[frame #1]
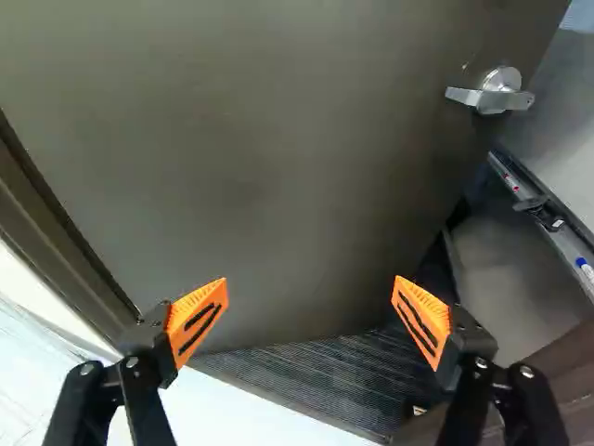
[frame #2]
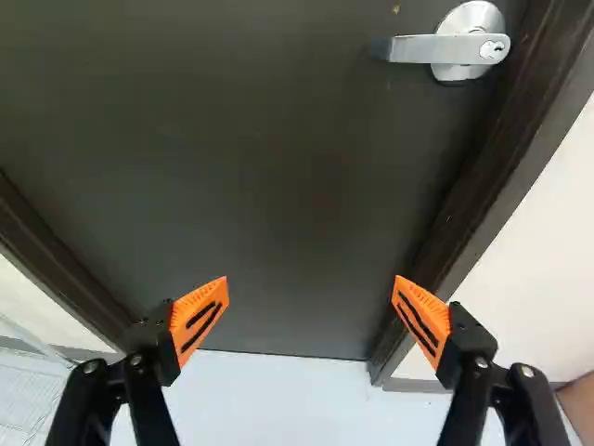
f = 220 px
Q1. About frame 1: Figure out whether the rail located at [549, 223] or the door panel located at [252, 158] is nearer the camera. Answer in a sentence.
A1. The door panel is closer.

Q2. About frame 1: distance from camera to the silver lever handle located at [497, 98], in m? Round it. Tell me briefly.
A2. 0.37 m from the camera.

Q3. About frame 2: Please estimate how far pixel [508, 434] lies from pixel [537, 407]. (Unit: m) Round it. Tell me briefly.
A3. Around 0.02 m, point to point.

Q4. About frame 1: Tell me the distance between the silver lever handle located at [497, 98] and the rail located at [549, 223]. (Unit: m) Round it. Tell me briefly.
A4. Close to 0.57 m.

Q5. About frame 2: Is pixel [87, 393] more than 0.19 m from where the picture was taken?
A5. nope

